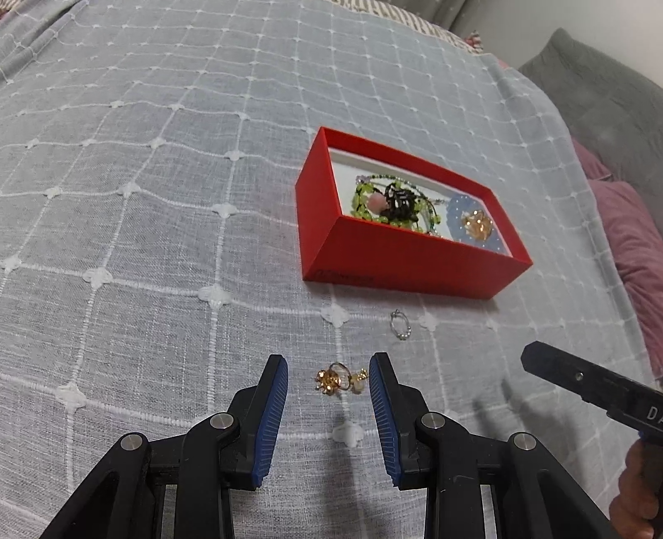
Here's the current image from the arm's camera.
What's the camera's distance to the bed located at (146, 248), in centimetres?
15.7
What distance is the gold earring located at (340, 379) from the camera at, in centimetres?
16.1
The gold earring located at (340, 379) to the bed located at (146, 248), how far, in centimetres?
13.8
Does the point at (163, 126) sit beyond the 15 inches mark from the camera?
no
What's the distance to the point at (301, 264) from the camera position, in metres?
0.194
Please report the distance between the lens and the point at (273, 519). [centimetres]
10.5
